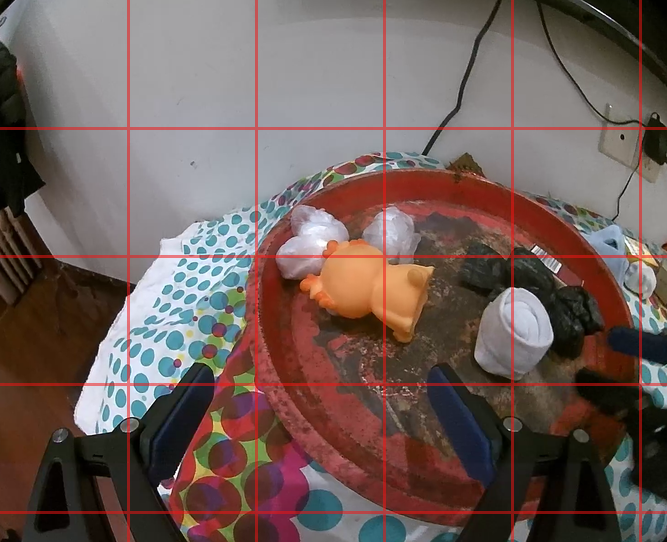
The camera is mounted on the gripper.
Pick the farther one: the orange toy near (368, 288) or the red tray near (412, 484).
The orange toy.

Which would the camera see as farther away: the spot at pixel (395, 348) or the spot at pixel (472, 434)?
The spot at pixel (395, 348).

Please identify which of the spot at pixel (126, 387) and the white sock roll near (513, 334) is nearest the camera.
The white sock roll near (513, 334).

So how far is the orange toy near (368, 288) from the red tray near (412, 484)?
11.8 cm.

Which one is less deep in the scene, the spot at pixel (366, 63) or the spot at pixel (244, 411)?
The spot at pixel (244, 411).

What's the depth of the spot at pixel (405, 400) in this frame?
15.2 cm.

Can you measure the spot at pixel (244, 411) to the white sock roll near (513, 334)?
16.7 cm.

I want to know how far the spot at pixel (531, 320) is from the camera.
13.9 cm.

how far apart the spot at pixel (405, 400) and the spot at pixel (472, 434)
8.9 cm.

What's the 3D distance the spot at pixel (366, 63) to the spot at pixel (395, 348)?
36.6 cm.

